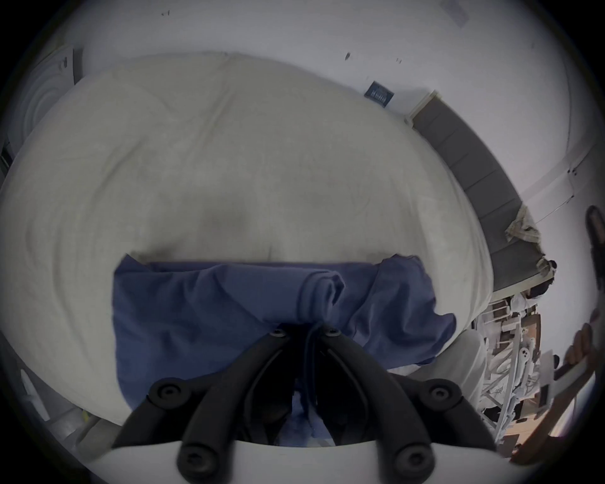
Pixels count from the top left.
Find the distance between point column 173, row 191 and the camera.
Around 17.4 centimetres.
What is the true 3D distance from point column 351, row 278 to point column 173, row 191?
I'd say 24.4 centimetres.
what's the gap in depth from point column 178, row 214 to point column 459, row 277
Approximately 20.6 centimetres.
